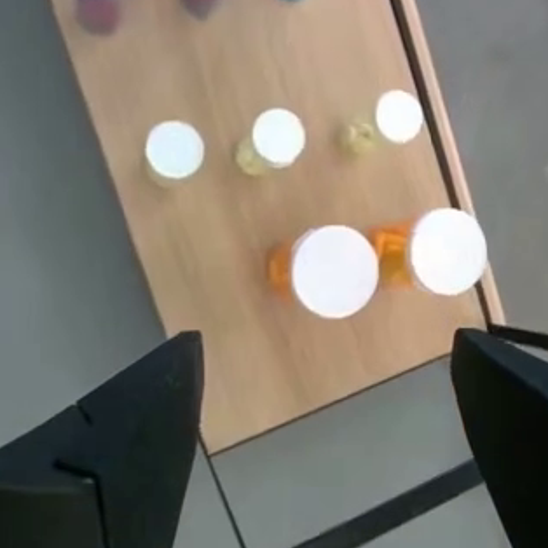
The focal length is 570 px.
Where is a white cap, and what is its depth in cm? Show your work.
Position in the image: (335, 269)
Edge pixels: (334, 226), (334, 318)
Size in the image = 318 - 226 = 92 px
Real size ~ 4.5 cm
Distance from the camera = focal length * real size / size in the image = 570 * 4.5 / 92 = 27.9 cm
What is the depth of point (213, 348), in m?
0.327
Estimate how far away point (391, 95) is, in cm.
29.1
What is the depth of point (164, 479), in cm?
8.1
